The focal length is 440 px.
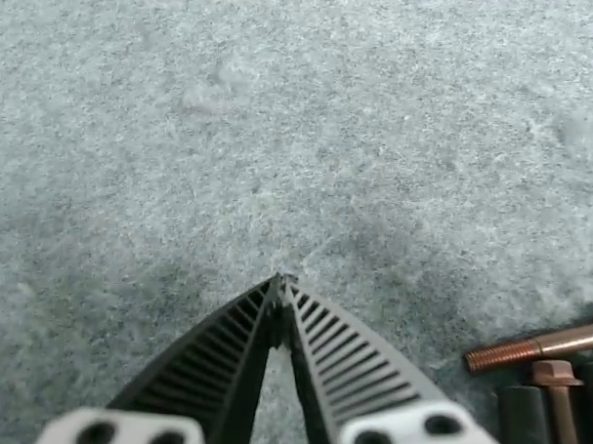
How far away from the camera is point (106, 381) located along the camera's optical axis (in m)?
0.188

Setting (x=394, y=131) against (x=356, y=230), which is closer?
(x=356, y=230)

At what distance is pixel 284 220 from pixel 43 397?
0.132 meters

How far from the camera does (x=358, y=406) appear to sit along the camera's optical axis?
8.2 cm

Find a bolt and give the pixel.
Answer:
(534, 347)

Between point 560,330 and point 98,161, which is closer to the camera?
point 560,330

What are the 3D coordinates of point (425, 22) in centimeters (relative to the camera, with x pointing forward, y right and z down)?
(29.3, 8.5, -13.1)

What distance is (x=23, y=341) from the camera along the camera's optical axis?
198 mm

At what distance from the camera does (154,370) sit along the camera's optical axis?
93mm

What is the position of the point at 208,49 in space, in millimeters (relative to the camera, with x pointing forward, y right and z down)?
(288, -57, -112)

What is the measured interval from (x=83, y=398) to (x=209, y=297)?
66mm

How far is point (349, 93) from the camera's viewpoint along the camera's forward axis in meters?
0.265

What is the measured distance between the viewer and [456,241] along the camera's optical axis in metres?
0.214

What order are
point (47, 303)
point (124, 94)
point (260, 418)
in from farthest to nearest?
1. point (124, 94)
2. point (47, 303)
3. point (260, 418)

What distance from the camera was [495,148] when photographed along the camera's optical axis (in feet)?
0.790

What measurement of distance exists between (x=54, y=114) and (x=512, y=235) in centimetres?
26.5

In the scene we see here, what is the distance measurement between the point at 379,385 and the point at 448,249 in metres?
0.139

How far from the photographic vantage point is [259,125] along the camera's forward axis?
0.255 metres
